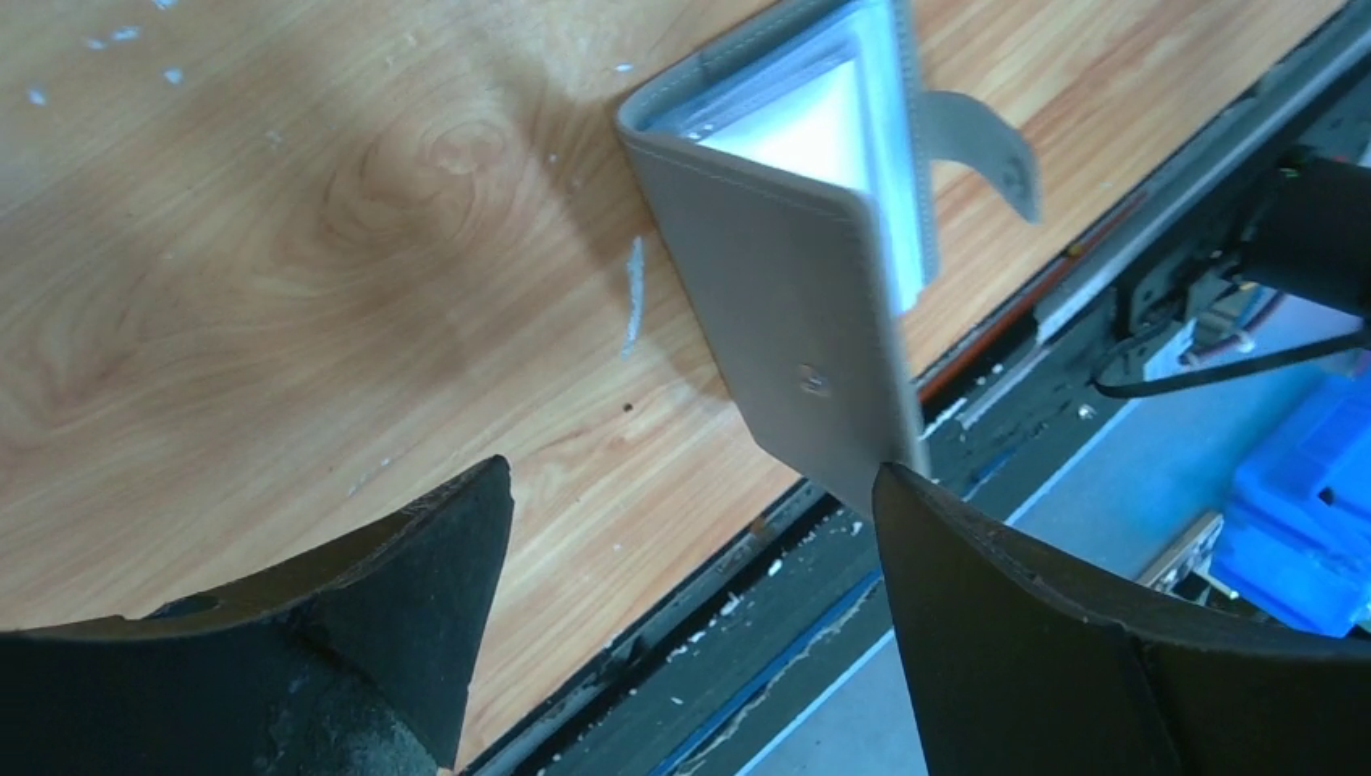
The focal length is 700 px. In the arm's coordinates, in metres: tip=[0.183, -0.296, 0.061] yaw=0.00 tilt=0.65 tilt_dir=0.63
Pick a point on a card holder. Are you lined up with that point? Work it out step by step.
Card holder: at (783, 133)
Going straight down, the gripper lands at: (591, 374)
Offset right in the image ≈ 0.045 m
Offset up in the image ≈ 0.061 m
Image right, in the arm's axes = (cos(yaw), sin(yaw)) = (cos(0.00), sin(0.00)) = (1.000, 0.000)
Image up, in the arm's axes = (-sin(yaw), cos(yaw)) = (0.000, 1.000)
Move = offset right × image right + offset up × image up = 0.045 × (1.000, 0.000) + 0.061 × (0.000, 1.000) = (0.045, 0.061) m
New position = tip + move = (0.183, -0.296) + (0.045, 0.061) = (0.228, -0.235) m
Distance to move = √(0.045² + 0.061²) = 0.076 m
Lined up (within 0.02 m)? 0.076 ≥ 0.02, so no
